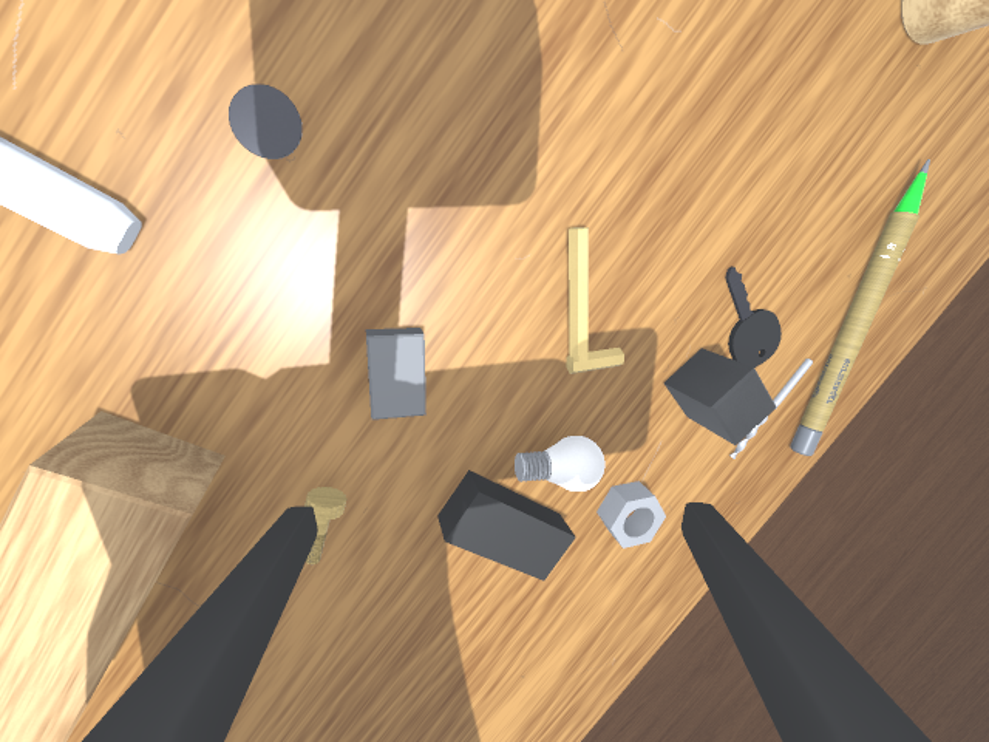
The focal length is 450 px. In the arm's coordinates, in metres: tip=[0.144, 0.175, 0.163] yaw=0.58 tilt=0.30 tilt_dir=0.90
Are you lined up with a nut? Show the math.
Nut: at (637, 521)
Where the gripper would land: (439, 395)
Offset right in the image ≈ 0.092 m
Offset up in the image ≈ -0.076 m
Image right, in the arm's axes = (cos(yaw), sin(yaw)) = (cos(0.58), sin(0.58)) = (0.836, 0.548)
Image up, in the arm's axes = (-sin(yaw), cos(yaw)) = (-0.548, 0.836)
Move = offset right × image right + offset up × image up = 0.092 × (0.836, 0.548) + (-0.076) × (-0.548, 0.836) = (0.119, -0.013) m
Target = tip + move = (0.144, 0.175) + (0.119, -0.013) = (0.263, 0.162) m
Distance to move = √(0.119² + (-0.013)²) = 0.120 m
Lined up (within 0.02 m)? 0.120 ≥ 0.02, so no
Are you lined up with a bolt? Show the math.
Bolt: at (325, 509)
Where the gripper would land: (439, 395)
Offset right in the image ≈ -0.046 m
Offset up in the image ≈ -0.033 m
Image right, in the arm's axes = (cos(yaw), sin(yaw)) = (cos(0.58), sin(0.58)) = (0.836, 0.548)
Image up, in the arm's axes = (-sin(yaw), cos(yaw)) = (-0.548, 0.836)
Move = offset right × image right + offset up × image up = -0.046 × (0.836, 0.548) + (-0.033) × (-0.548, 0.836) = (-0.020, -0.053) m
Target = tip + move = (0.144, 0.175) + (-0.020, -0.053) = (0.124, 0.122) m
Distance to move = √((-0.020)² + (-0.053)²) = 0.057 m
Lined up (within 0.02 m)? 0.057 ≥ 0.02, so no
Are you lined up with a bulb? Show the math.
Bulb: at (564, 464)
Where the gripper would land: (439, 395)
Offset right in the image ≈ 0.046 m
Offset up in the image ≈ -0.029 m
Image right, in the arm's axes = (cos(yaw), sin(yaw)) = (cos(0.58), sin(0.58)) = (0.836, 0.548)
Image up, in the arm's axes = (-sin(yaw), cos(yaw)) = (-0.548, 0.836)
Move = offset right × image right + offset up × image up = 0.046 × (0.836, 0.548) + (-0.029) × (-0.548, 0.836) = (0.054, 0.001) m
Target = tip + move = (0.144, 0.175) + (0.054, 0.001) = (0.198, 0.176) m
Distance to move = √(0.054² + 0.001²) = 0.054 m
Lined up (within 0.02 m)? 0.054 ≥ 0.02, so no
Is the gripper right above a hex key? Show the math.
Hex key: at (580, 311)
Where the gripper would land: (439, 395)
Offset right in the image ≈ 0.056 m
Offset up in the image ≈ 0.030 m
Image right, in the arm's axes = (cos(yaw), sin(yaw)) = (cos(0.58), sin(0.58)) = (0.836, 0.548)
Image up, in the arm's axes = (-sin(yaw), cos(yaw)) = (-0.548, 0.836)
Move = offset right × image right + offset up × image up = 0.056 × (0.836, 0.548) + 0.030 × (-0.548, 0.836) = (0.030, 0.056) m
Target = tip + move = (0.144, 0.175) + (0.030, 0.056) = (0.174, 0.231) m
Distance to move = √(0.030² + 0.056²) = 0.064 m
Lined up (within 0.02 m)? 0.064 ≥ 0.02, so no
